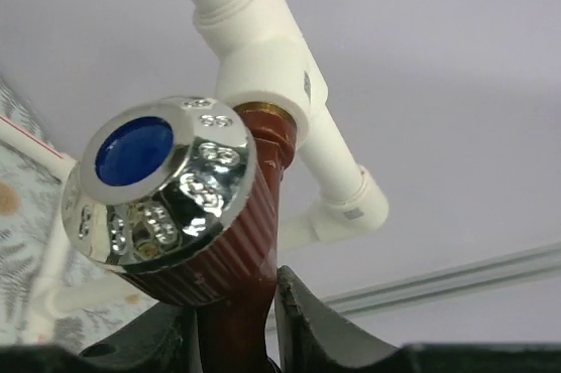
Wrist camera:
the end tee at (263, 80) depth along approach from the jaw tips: 44 mm
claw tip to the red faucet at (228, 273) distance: 63 mm
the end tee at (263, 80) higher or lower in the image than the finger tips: higher
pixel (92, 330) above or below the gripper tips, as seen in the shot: below
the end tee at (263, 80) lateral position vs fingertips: 9 mm right
